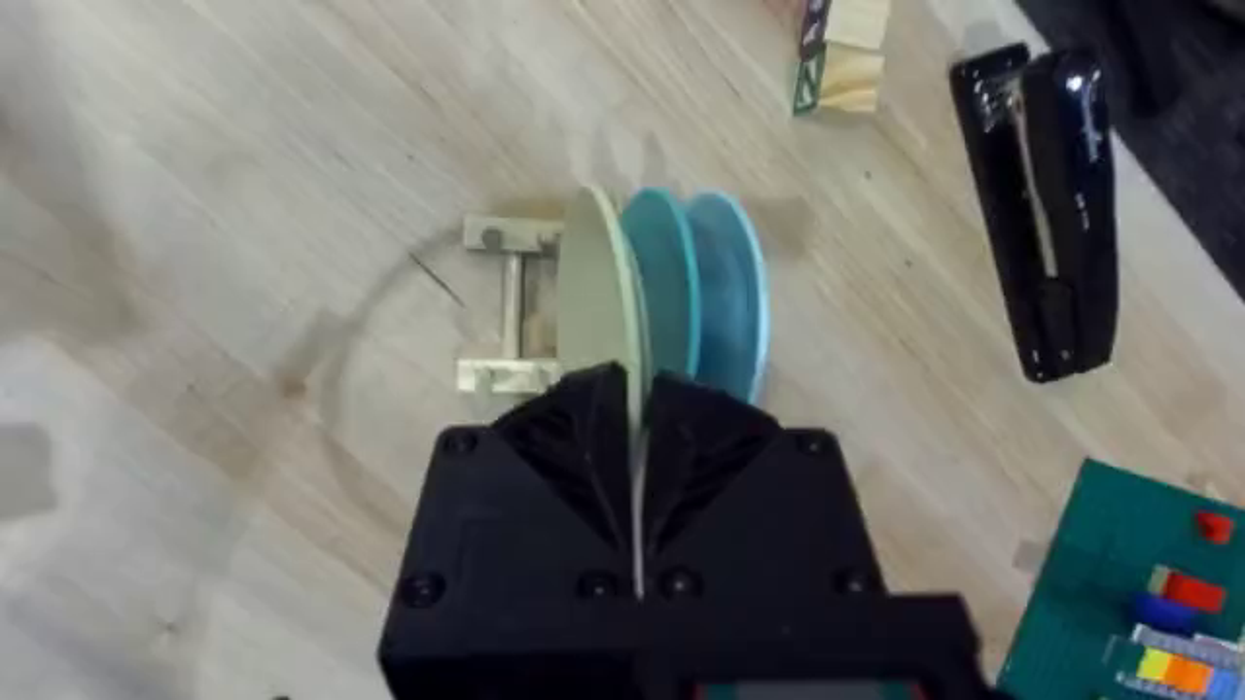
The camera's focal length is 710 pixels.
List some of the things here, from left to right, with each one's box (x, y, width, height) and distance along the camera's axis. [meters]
1. blue plate: [621, 189, 81, 188], 0.269 m
2. blue plate: [687, 192, 83, 210], 0.254 m
3. black stapler: [951, 45, 168, 338], 0.344 m
4. green building baseplate: [998, 461, 247, 239], 0.435 m
5. red toy brick: [1163, 572, 63, 40], 0.423 m

